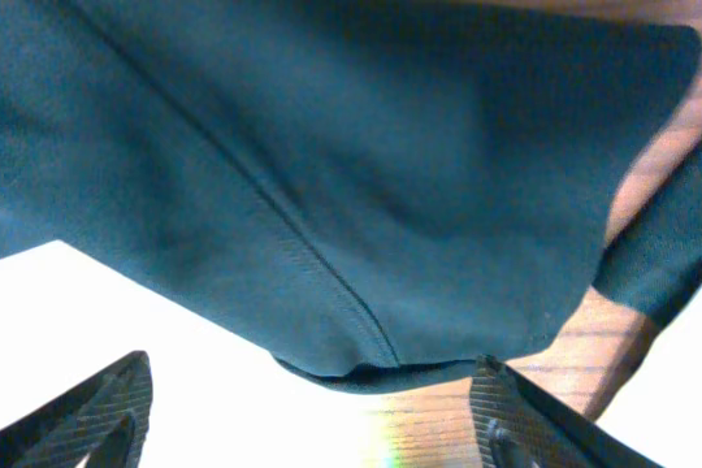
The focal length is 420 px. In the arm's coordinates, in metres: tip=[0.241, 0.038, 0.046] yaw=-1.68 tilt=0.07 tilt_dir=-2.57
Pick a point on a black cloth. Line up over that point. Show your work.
Black cloth: pixel (663, 254)
Spot straight below the gripper: (306, 266)
Gap right in the picture: about 0.120 m
Gap up in the picture: about 0.002 m
Picture right, in the arm's axes = (cos(yaw), sin(yaw)) = (cos(-1.68), sin(-1.68)) = (-0.109, -0.994)
Picture up, in the arm's axes = (-sin(yaw), cos(yaw)) = (0.994, -0.109)
Move = gap right * picture right + gap up * picture up = 0.120 * (-0.109, -0.994) + 0.002 * (0.994, -0.109) = (-0.011, -0.119) m
Goal = tip + move = (0.241, 0.038) + (-0.011, -0.119) = (0.230, -0.081) m
Distance to move = sqrt((-0.011)^2 + (-0.119)^2) = 0.120 m
Lined up already (within 0.02 m)? 0.120 >= 0.02, so no
